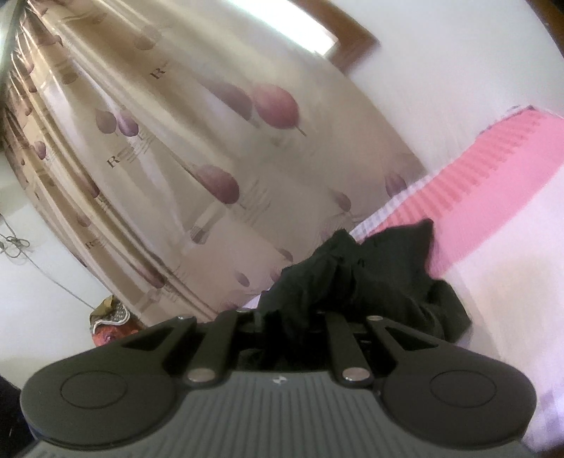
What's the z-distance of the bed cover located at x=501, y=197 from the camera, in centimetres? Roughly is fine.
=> 31
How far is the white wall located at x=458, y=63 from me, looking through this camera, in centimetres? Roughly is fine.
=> 42
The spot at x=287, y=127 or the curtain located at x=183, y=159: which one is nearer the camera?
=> spot at x=287, y=127
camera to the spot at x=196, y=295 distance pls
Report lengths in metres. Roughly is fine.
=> 1.01
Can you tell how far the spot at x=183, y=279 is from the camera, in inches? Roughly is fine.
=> 39
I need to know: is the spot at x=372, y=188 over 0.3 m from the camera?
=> yes
